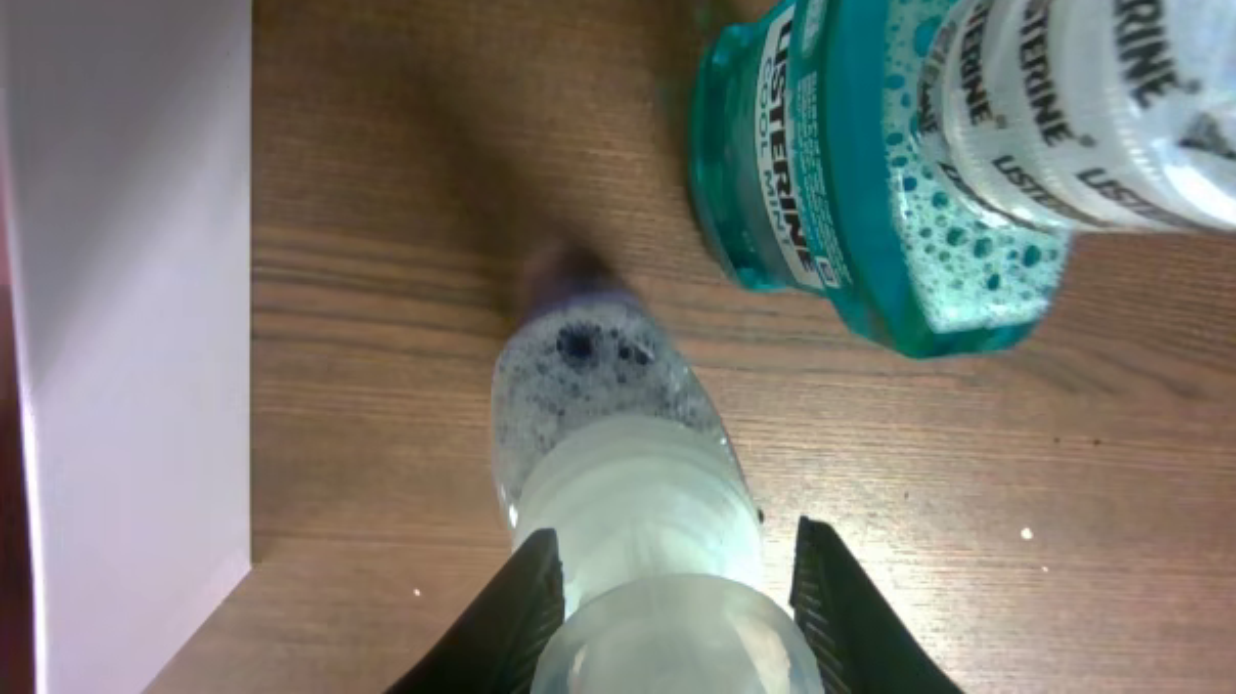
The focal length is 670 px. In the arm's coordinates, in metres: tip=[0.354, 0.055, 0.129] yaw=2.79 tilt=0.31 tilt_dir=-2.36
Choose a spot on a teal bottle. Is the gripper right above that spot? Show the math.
Teal bottle: pixel (833, 222)
Going straight down, the gripper lands at: (598, 366)
Gap right in the image ~ 0.032 m
Gap up in the image ~ 0.049 m
Image right, in the arm's axes = (cos(yaw), sin(yaw)) = (cos(2.79), sin(2.79)) = (-0.939, 0.344)
Image up, in the arm's axes = (-sin(yaw), cos(yaw)) = (-0.344, -0.939)
Move = gap right * image right + gap up * image up = 0.032 * (-0.939, 0.344) + 0.049 * (-0.344, -0.939) = (-0.047, -0.035) m
Target = tip + move = (0.354, 0.055) + (-0.047, -0.035) = (0.307, 0.020) m
Length of the move = sqrt((-0.047)**2 + (-0.035)**2) = 0.059 m
Lined up (within 0.02 m)? 0.059 >= 0.02, so no
